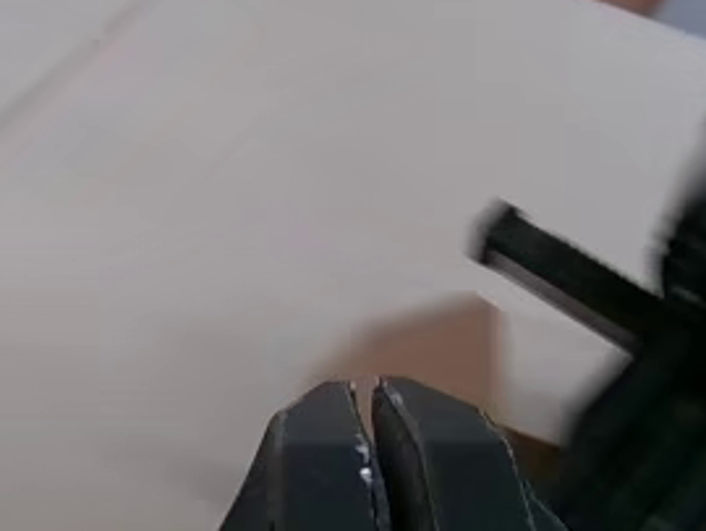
How far away does the spot at pixel (278, 445) sit from the point where this was shot?
=> 7.8 cm
How far away does the spot at pixel (432, 490) sit from the point where this was shot?
=> 7.1 cm
How far away does the spot at pixel (647, 354) sit from the point where this was shot?
=> 20.6 cm
How far away does the spot at pixel (662, 388) sit from the point where this was shot?
=> 19.9 cm
How far away does the spot at pixel (401, 451) sit from the point where this was shot?
=> 7.8 cm
How far away does the spot at pixel (594, 487) sit from the point where this was shot?
=> 18.9 cm
What's the depth of the spot at pixel (641, 406) in this frame?
=> 19.7 cm
